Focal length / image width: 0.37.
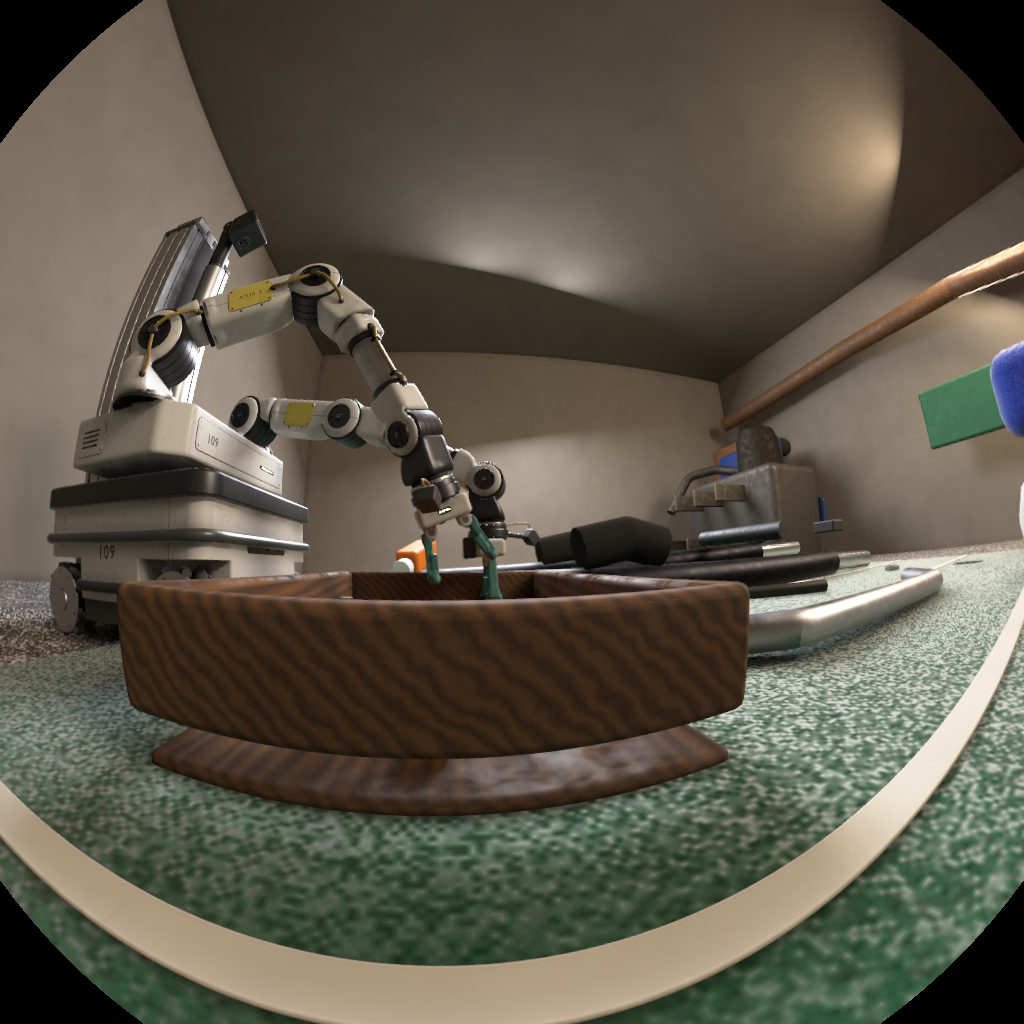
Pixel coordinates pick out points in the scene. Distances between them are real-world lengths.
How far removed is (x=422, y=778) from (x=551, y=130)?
276.4 centimetres

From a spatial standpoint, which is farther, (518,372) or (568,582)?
(518,372)

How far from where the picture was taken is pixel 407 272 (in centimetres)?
277.8

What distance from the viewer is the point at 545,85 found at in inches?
43.91

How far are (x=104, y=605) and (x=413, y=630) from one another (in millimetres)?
581

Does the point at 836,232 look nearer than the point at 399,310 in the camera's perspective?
Yes

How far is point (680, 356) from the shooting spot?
420.0 cm

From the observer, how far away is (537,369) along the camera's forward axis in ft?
14.31

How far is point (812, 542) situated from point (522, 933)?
10.996ft

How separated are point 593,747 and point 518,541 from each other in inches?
151.23

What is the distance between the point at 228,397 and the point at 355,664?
2892 millimetres

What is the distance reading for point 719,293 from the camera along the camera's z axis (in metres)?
2.90

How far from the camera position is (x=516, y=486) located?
4.13m

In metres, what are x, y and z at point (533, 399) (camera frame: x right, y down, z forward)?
(0.251, -1.312, 4.300)

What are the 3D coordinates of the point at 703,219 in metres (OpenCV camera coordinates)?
(1.461, -2.231, 2.033)

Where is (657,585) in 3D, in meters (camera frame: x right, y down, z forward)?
(0.112, 0.057, 0.275)

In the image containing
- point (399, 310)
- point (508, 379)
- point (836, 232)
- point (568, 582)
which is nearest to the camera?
point (568, 582)

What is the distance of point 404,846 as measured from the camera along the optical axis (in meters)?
0.12

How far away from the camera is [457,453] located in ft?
2.15

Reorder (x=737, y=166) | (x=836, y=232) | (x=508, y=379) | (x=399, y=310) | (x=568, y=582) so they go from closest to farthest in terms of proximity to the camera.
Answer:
(x=568, y=582) < (x=737, y=166) < (x=836, y=232) < (x=399, y=310) < (x=508, y=379)

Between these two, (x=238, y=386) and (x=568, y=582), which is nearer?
(x=568, y=582)

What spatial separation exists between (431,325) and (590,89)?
9.366ft

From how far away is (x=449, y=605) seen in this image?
16.6 cm
